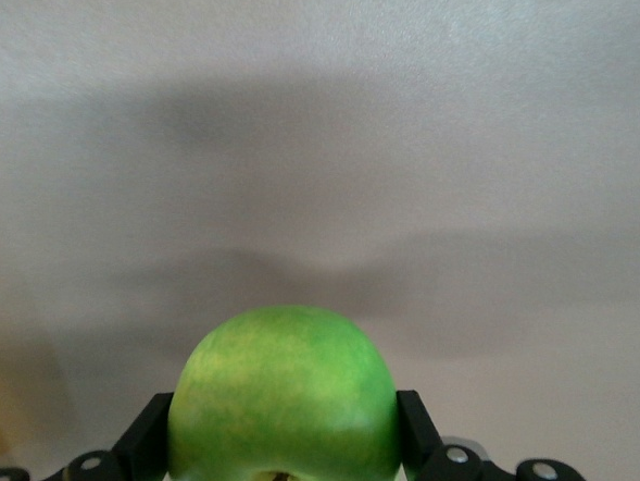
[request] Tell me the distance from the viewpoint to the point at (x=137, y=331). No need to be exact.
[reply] ~26 centimeters
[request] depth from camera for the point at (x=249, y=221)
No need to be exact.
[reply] ~23 centimeters
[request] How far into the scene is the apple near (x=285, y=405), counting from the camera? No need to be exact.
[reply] ~12 centimeters
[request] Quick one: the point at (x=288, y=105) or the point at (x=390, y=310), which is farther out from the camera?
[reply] The point at (x=390, y=310)
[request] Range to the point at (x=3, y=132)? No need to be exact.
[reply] ~21 centimeters
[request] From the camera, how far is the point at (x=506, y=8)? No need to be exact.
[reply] ~18 centimeters
